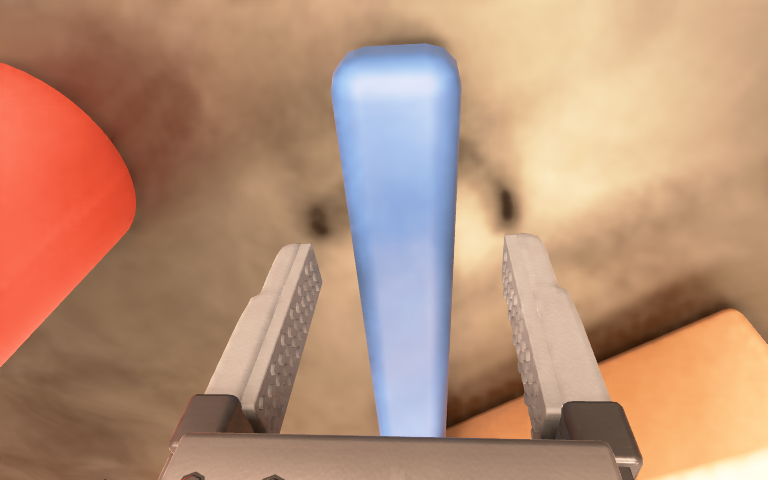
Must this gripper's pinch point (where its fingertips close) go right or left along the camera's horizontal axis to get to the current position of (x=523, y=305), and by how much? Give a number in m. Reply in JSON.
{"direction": "right", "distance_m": 0.025}

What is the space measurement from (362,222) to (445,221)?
0.86 inches

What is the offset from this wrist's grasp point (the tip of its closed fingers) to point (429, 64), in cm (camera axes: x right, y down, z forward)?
(0.2, -4.3, -4.2)

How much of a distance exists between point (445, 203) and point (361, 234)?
0.024 m

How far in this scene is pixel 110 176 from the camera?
0.125m

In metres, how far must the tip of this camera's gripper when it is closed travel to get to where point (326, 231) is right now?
0.030

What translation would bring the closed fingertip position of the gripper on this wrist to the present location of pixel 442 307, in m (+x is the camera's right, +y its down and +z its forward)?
(0.011, 0.015, 0.000)

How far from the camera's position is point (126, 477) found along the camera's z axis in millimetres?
287

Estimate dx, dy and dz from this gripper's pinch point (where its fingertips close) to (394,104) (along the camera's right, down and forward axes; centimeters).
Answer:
(-0.5, -3.5, -4.0)

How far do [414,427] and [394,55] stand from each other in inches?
5.61

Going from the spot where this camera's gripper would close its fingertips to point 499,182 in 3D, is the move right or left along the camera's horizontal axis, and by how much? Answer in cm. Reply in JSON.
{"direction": "right", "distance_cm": 2.7}

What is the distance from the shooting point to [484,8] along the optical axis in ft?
0.318

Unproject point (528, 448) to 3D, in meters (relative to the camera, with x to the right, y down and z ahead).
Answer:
(0.022, 0.031, 0.063)

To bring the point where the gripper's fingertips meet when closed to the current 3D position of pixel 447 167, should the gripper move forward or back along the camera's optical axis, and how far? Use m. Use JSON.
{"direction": "back", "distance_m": 0.029}

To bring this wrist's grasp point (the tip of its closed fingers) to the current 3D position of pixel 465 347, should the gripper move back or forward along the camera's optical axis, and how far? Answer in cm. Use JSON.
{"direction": "forward", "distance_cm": 4.2}

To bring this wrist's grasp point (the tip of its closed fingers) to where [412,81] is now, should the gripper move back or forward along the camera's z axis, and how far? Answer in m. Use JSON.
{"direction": "back", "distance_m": 0.042}

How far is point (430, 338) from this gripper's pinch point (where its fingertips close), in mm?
28

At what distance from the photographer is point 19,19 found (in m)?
0.107

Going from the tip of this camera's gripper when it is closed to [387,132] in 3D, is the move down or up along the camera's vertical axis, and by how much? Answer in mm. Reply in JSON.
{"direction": "up", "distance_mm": 30}

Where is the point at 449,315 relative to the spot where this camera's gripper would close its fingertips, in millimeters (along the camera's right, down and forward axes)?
(14, 19, 7)
